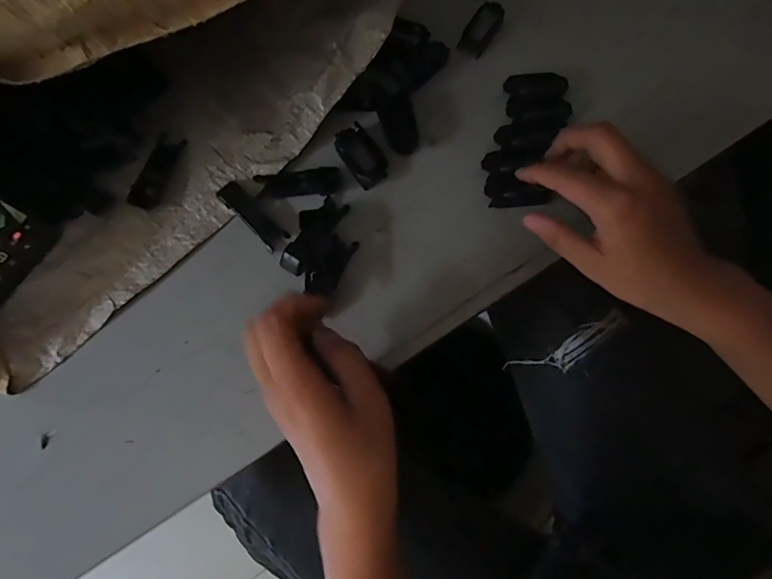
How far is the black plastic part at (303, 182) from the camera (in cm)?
36.5
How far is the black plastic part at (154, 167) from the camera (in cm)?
37.0
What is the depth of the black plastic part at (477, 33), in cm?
39.3
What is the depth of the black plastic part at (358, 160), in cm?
37.0
